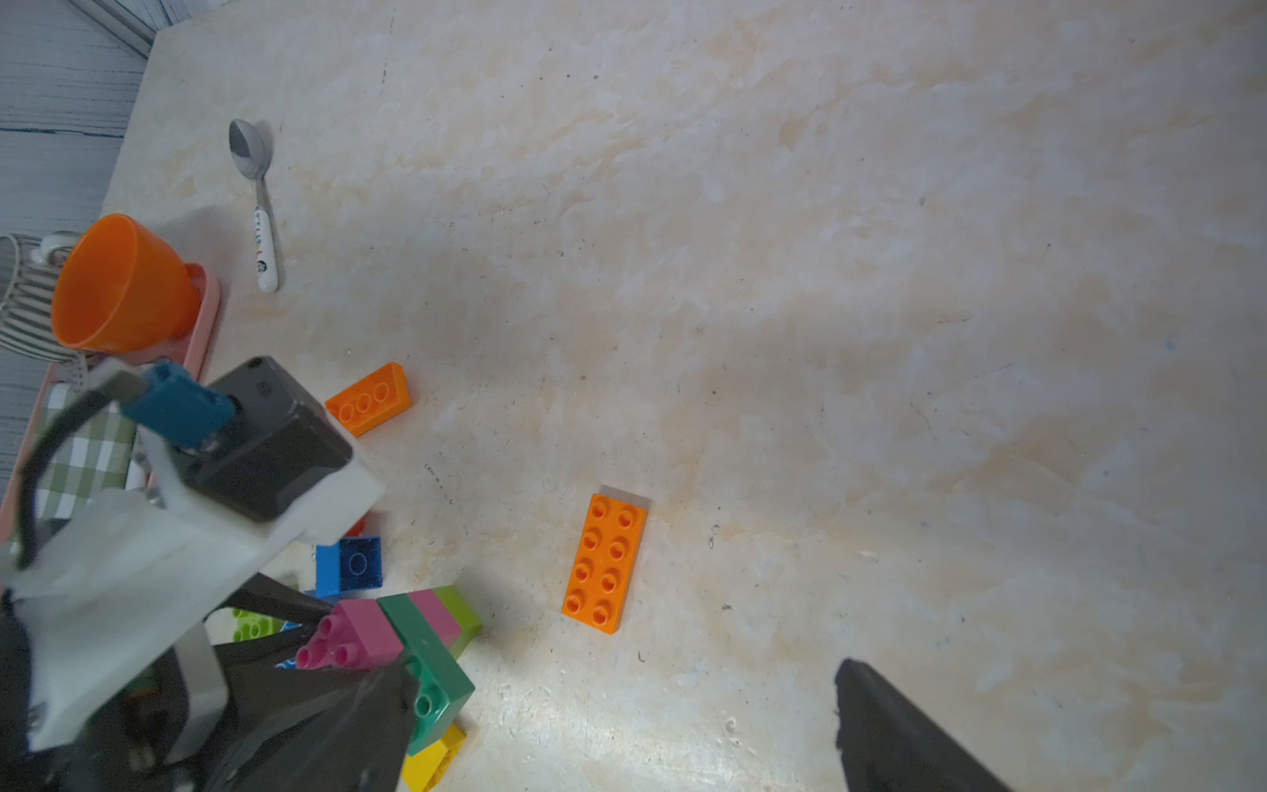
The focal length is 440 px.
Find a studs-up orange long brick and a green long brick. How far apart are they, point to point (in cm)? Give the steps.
Studs-up orange long brick: at (600, 575), depth: about 23.6 cm
Green long brick: at (468, 622), depth: about 25.5 cm
Gap across the image: about 8.3 cm
Depth gap = 25.5 - 23.6 = 1.9 cm
Total distance = sqrt(gap across the image^2 + depth gap^2) = sqrt(8.3^2 + 1.9^2) = 8.5 cm
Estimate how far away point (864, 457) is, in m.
0.217
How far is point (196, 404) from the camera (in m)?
0.106
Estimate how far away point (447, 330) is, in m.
0.312
